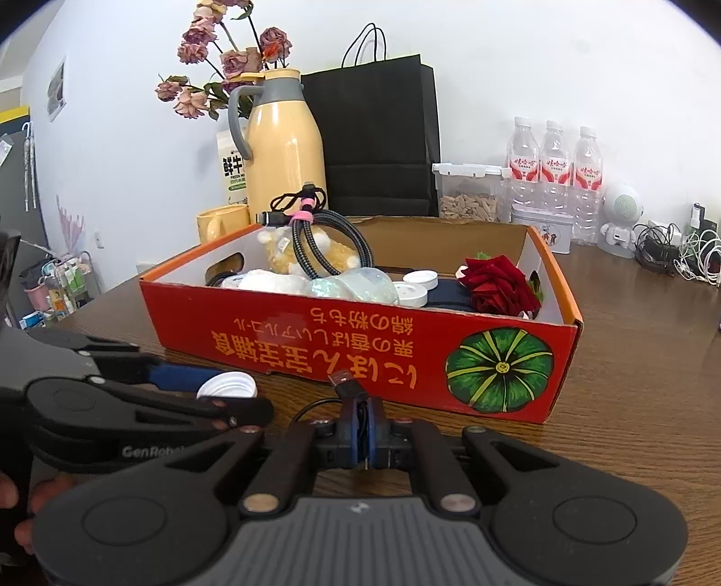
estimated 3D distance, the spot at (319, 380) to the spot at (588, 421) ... 18 cm
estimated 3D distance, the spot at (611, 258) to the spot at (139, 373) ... 66 cm
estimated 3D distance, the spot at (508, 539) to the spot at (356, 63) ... 77 cm
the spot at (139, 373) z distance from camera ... 17 cm
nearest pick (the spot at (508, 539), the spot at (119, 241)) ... the spot at (508, 539)
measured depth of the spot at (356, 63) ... 55 cm
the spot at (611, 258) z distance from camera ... 46 cm
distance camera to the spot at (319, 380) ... 22 cm
